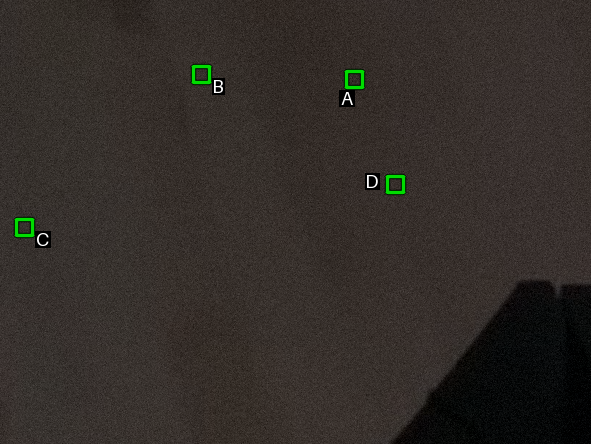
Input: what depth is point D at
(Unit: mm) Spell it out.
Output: Five hundred fifty-two millimetres
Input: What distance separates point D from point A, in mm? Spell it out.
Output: Seventy-six millimetres
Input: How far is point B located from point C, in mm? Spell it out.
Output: One hundred thirty-eight millimetres
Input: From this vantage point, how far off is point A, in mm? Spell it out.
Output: Five hundred eighty-two millimetres
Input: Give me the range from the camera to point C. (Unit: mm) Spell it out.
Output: Five hundred ninety-two millimetres
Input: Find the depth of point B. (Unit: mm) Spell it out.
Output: Six hundred six millimetres
